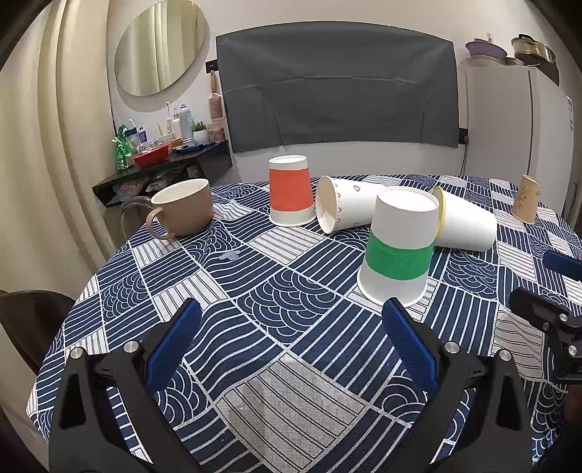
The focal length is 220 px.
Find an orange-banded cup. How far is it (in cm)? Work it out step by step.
Location: (291, 191)
Edge pixels: (269, 191), (311, 190)
Size in pixels = sqrt((311 - 269)**2 + (191 - 190)**2) = 42 px
True size ~ 5.9 cm
Depth = focal length * true size / size in pixels = 220 * 5.9 / 42 = 30.9 cm
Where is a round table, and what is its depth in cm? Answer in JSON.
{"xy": [276, 393], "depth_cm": 12.6}
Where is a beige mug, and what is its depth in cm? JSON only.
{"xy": [182, 207], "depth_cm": 28.9}
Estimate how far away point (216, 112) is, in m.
0.874
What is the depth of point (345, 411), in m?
0.109
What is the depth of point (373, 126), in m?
0.873
